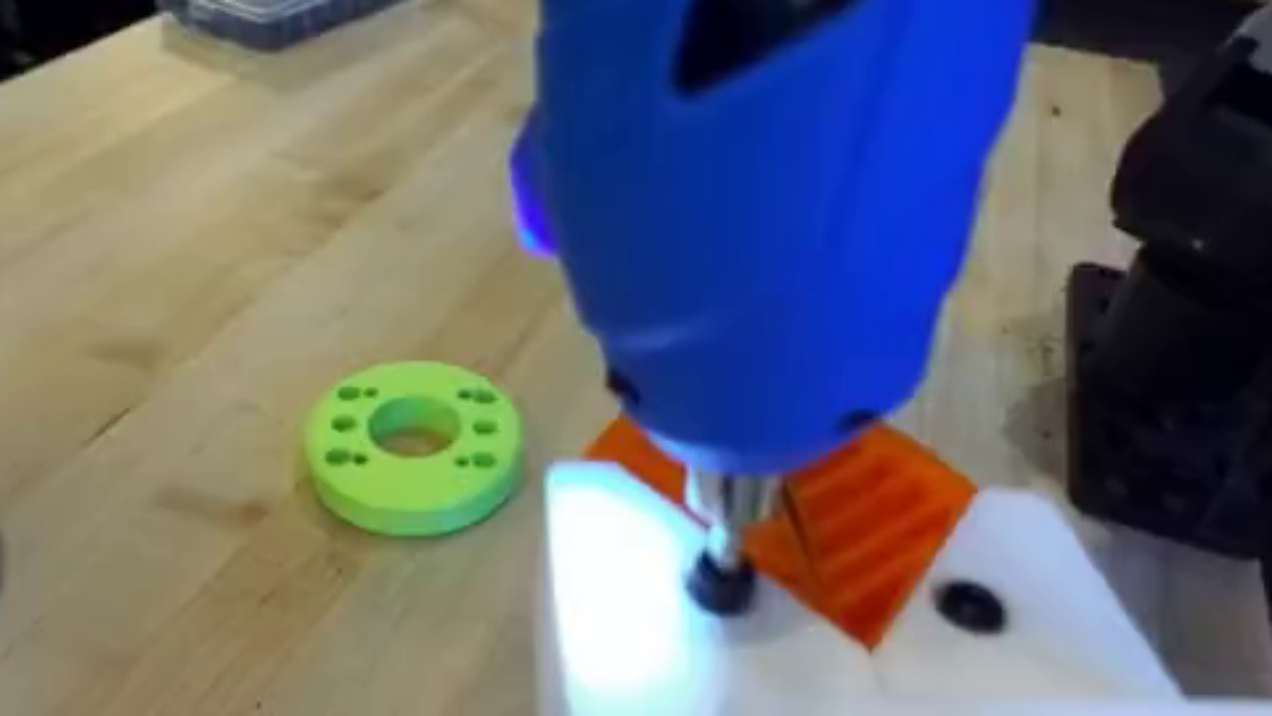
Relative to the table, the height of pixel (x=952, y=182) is 24.5 cm.
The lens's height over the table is 28.8 cm.
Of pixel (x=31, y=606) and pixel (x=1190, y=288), pixel (x=31, y=606) is lower.
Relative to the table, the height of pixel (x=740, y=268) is 23.8 cm.
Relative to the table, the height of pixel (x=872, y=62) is 25.7 cm.
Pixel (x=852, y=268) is 23.8 cm above the table.
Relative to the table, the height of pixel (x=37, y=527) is 0.0 cm.
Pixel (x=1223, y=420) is 2.9 cm above the table.
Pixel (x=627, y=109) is 25.1 cm above the table.
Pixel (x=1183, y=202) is 11.9 cm above the table.
